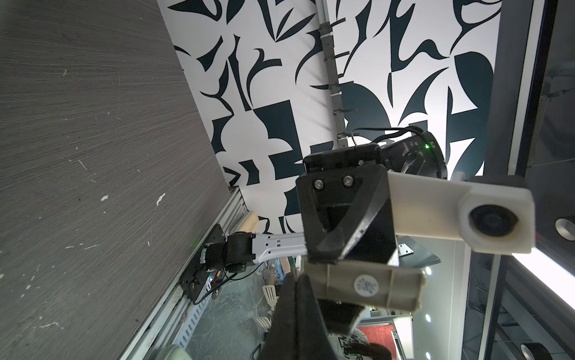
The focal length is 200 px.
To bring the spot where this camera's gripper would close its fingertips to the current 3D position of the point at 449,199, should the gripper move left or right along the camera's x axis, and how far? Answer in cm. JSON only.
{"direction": "right", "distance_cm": 10.7}

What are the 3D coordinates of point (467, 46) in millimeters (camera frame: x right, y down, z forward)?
(512, -347, 593)

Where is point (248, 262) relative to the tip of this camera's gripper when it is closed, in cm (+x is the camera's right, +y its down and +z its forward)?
(-11.5, 16.4, 41.3)

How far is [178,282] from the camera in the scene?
452 mm

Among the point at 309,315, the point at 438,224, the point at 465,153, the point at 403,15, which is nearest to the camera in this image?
the point at 309,315

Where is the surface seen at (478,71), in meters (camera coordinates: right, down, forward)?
(0.562, -0.287, 0.614)

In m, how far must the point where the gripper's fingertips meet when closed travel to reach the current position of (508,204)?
0.131

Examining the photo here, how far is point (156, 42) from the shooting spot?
51.9 centimetres

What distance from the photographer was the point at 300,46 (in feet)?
2.042

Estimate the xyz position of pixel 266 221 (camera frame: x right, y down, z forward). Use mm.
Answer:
(-124, 203, 879)

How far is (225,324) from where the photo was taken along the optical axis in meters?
0.581

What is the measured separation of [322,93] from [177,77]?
437 mm

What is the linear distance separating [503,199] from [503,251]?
0.031m

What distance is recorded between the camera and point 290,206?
83.9 cm

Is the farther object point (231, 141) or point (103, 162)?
point (231, 141)

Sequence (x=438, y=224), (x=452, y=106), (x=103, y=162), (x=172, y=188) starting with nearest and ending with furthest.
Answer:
(x=438, y=224) → (x=103, y=162) → (x=172, y=188) → (x=452, y=106)

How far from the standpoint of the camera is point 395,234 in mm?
148

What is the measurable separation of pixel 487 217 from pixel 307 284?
124 mm

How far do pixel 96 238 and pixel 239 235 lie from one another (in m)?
0.265

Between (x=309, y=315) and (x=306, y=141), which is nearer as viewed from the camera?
(x=309, y=315)

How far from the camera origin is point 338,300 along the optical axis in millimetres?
95

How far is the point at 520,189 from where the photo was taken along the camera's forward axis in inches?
4.65

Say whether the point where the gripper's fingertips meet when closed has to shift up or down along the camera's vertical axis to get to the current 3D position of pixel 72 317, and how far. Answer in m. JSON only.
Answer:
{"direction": "down", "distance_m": 0.134}

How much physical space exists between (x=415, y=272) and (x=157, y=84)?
24.23 inches

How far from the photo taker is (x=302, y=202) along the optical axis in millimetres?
133

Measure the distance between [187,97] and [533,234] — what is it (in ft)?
2.352

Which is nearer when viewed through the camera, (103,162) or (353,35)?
(103,162)
